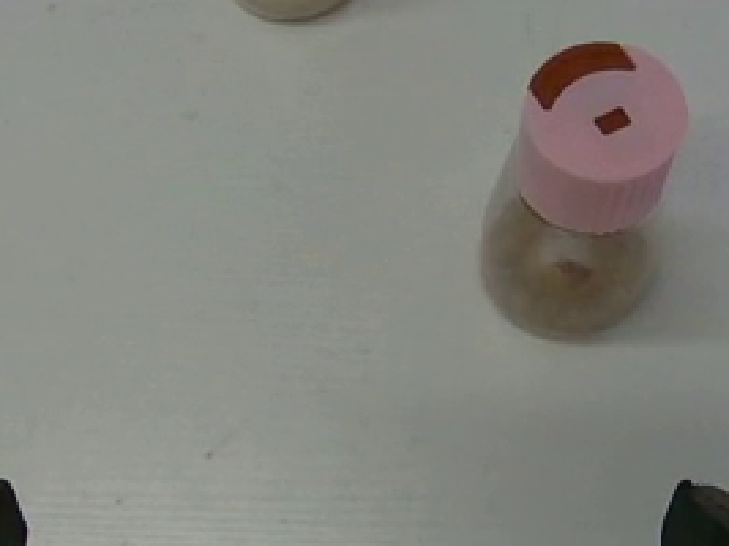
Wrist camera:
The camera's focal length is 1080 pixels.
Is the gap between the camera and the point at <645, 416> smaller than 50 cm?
yes
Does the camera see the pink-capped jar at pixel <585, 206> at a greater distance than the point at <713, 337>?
no
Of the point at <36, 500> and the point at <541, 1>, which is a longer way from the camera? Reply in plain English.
It would be the point at <541, 1>.
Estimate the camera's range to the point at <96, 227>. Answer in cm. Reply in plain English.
About 42.0 cm from the camera.
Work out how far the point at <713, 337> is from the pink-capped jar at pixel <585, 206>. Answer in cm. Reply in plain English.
About 11.0 cm.
